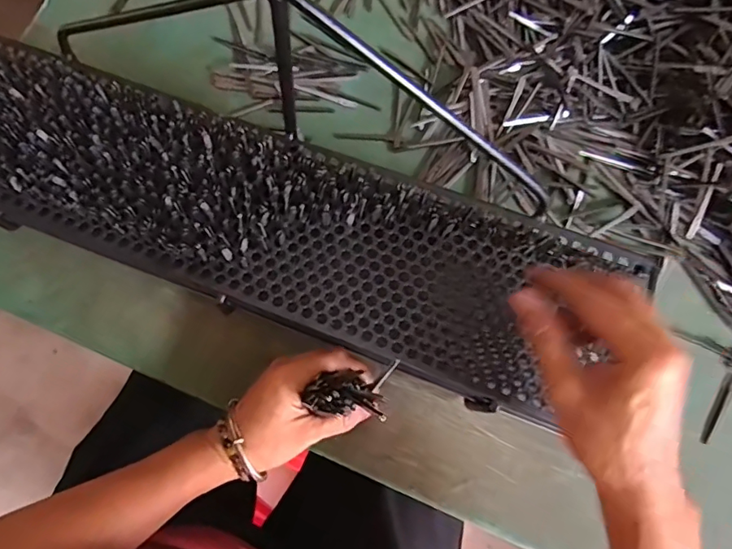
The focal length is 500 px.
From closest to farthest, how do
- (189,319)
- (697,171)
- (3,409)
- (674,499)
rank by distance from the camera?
(674,499), (189,319), (697,171), (3,409)

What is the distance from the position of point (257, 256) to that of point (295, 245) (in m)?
0.031

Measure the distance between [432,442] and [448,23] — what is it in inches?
16.04

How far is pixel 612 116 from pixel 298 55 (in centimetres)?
30.8

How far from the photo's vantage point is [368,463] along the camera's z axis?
16.62 inches

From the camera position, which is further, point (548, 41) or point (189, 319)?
point (548, 41)

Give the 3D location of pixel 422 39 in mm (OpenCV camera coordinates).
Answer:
(55, -240, 516)

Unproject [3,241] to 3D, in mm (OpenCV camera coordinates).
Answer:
(-335, -31, 425)

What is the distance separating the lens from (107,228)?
0.369 metres

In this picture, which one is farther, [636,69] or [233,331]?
[636,69]

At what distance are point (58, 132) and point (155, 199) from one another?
0.326 ft

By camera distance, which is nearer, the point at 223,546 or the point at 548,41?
the point at 223,546

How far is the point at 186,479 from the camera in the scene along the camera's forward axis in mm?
338

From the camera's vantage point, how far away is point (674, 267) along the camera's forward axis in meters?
0.485

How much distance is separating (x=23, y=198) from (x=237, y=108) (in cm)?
21.3

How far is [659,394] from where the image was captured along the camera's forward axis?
0.280 m

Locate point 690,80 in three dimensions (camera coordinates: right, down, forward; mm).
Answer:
(297, -181, 503)

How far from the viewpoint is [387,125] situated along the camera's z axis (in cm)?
49.1

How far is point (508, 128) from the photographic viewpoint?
1.609 feet

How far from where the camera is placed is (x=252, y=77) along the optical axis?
1.595 feet

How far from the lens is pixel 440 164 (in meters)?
0.482

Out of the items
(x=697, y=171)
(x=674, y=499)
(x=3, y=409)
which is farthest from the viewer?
(x=3, y=409)

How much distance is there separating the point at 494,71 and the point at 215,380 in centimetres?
39.1
